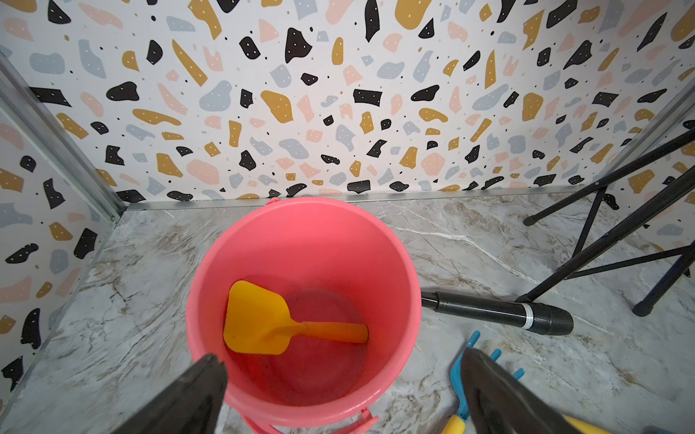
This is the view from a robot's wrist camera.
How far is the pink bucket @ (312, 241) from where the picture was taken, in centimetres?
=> It's roughly 33 cm from the lens.
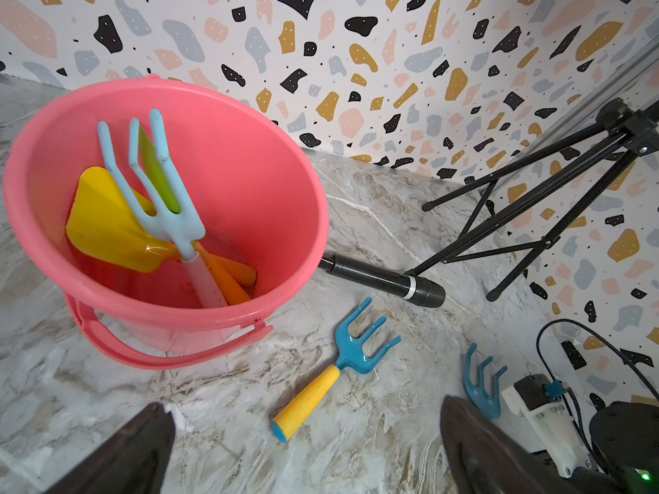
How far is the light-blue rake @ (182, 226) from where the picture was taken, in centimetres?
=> It's roughly 23 cm from the lens.
